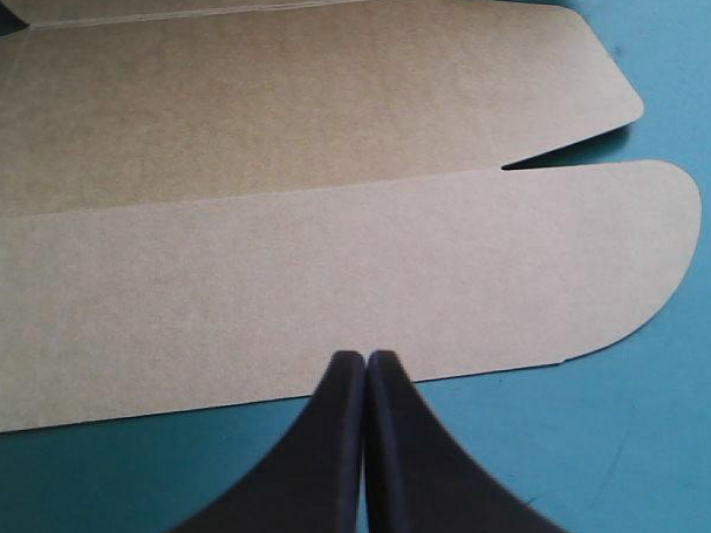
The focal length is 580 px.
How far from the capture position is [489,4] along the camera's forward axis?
38.7cm

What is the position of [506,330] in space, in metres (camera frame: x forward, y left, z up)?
(0.262, -0.068, -0.029)

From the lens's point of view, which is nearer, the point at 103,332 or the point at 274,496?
the point at 274,496

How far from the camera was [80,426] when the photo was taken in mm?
245

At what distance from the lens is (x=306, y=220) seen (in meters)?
0.294

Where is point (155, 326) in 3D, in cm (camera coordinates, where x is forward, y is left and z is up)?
(26.2, 9.0, -2.7)

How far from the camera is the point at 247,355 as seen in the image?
0.842ft

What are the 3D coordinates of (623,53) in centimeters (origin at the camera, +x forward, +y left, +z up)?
(36.0, -16.8, 13.4)

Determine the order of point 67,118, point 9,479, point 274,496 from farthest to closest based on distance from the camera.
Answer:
point 67,118, point 9,479, point 274,496

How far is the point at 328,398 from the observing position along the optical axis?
0.097 metres

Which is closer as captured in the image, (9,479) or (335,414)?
(335,414)

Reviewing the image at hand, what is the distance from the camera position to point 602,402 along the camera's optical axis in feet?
0.809

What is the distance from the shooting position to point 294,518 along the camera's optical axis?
6.5cm

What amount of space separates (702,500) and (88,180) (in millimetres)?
315

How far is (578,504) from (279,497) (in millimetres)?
195

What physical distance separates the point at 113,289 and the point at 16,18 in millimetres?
232

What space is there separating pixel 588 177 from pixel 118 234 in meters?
0.244

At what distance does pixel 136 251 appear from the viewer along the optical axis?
0.283 m

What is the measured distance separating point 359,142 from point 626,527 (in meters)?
0.218

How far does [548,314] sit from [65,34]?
33.6cm

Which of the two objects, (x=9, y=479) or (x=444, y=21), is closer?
(x=9, y=479)

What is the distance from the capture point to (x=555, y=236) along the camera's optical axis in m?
0.288

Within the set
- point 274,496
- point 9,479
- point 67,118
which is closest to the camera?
point 274,496
